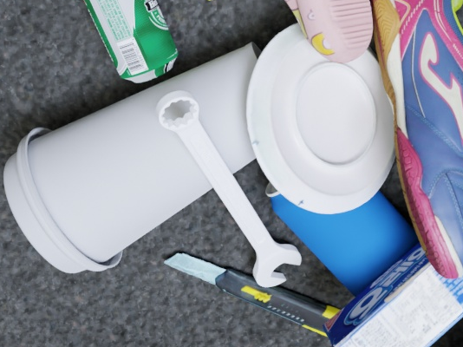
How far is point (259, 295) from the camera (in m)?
0.746
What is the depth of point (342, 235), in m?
0.654
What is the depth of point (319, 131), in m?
0.629
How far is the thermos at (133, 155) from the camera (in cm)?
66.0
